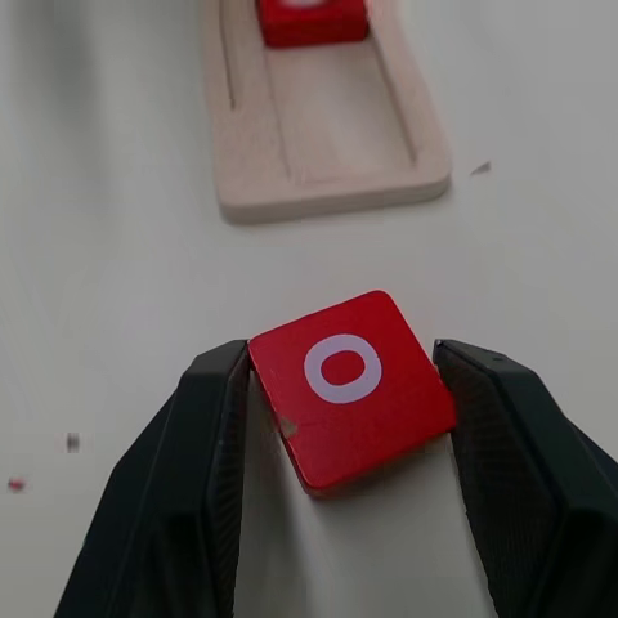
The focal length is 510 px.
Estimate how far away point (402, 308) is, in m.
0.12
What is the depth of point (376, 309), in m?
0.10
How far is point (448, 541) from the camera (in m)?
0.10
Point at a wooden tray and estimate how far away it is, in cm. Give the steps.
Position in the image: (328, 142)
Edges: (209, 114), (428, 90)
Apparent size = √((428 − 209)² + (114 − 90)²) = 220 px
Physical size ≈ 6.2 cm
Depth = focal length × physical size / apparent size = 510 × 6.2 / 220 = 14.4 cm
